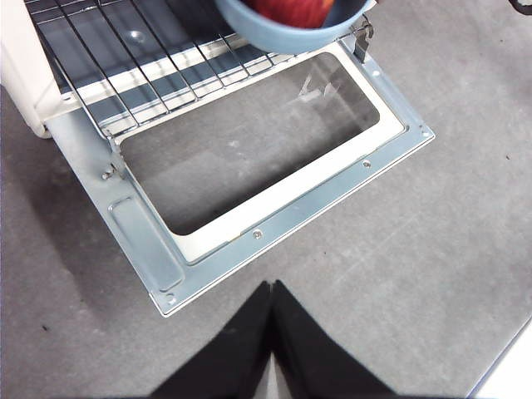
lateral and vertical gripper move to the blue bowl at 272,36 (centimetres; count left and down as positive)	(0.1, -8.5)
the apple at 294,12 offset from fingertips (centimetres; positive means left and down and forward)	(-1.5, -10.1, 19.4)
end effector advance needed to reach the blue bowl at 272,36 (centimetres)	17.3
